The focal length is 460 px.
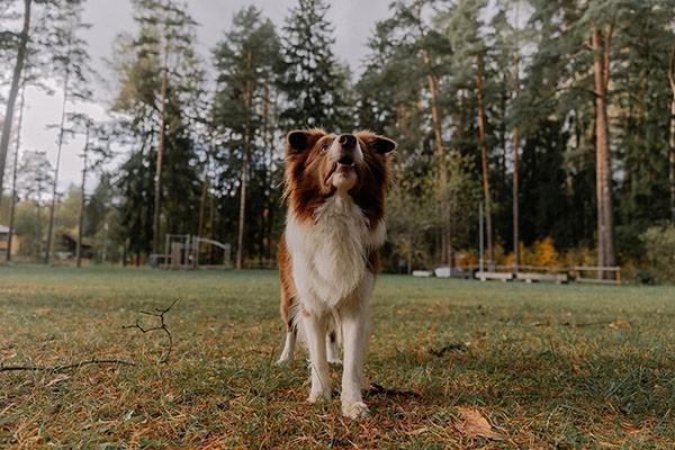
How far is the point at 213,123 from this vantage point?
29.8 meters

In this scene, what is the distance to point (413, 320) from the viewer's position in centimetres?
573

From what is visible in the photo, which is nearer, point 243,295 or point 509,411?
point 509,411

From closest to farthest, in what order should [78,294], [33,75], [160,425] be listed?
1. [160,425]
2. [78,294]
3. [33,75]

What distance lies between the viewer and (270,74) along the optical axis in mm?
30328

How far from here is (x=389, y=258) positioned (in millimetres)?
29438

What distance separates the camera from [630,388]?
2516 millimetres

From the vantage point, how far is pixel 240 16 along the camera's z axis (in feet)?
98.8

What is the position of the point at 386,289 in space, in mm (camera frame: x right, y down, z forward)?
(1263, 1670, 11875)

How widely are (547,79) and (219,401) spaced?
66.9ft

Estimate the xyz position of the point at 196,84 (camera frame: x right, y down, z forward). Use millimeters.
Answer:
(-8924, -8852, 29078)

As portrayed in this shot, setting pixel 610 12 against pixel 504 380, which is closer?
pixel 504 380

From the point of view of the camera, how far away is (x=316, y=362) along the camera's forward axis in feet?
7.97

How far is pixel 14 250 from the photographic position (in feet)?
139

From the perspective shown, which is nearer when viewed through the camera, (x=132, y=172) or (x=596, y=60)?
(x=596, y=60)

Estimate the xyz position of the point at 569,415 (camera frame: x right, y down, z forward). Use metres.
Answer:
(1.05, 0.86, 2.09)

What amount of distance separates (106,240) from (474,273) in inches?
1438

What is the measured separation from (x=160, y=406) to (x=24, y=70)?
21.0m

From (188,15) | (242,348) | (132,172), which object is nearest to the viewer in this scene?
(242,348)

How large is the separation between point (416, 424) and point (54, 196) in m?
36.0

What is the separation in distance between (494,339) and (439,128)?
81.0ft

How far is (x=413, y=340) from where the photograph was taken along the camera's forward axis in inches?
165

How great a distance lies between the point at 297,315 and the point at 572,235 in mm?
32418
